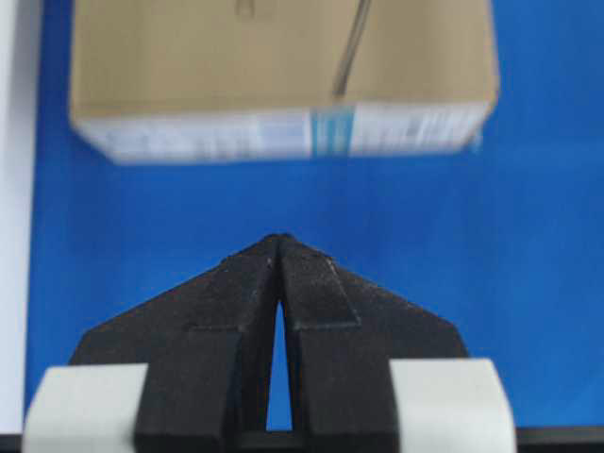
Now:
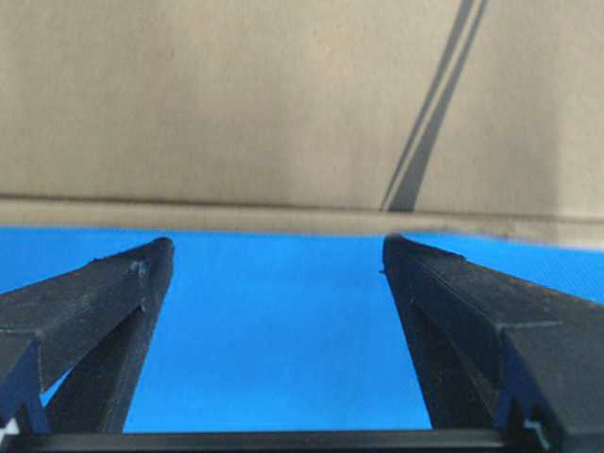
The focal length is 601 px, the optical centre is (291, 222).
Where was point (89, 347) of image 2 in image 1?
on the gripper
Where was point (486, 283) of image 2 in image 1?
on the gripper
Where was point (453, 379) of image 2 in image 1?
on the gripper
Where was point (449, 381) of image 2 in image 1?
on the gripper
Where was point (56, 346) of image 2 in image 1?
on the gripper
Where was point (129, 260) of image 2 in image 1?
on the gripper
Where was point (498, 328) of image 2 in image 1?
on the gripper
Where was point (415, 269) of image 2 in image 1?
on the gripper
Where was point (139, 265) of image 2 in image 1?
on the gripper
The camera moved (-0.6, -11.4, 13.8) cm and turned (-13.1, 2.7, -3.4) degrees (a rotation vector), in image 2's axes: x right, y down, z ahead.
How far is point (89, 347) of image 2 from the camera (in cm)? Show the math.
Same point in image 1: it moves with the camera, so can't triangulate
Estimated depth ≈ 11.0 cm
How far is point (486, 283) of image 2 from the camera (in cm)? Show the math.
Same point in image 1: it moves with the camera, so can't triangulate
Estimated depth ≈ 10.8 cm
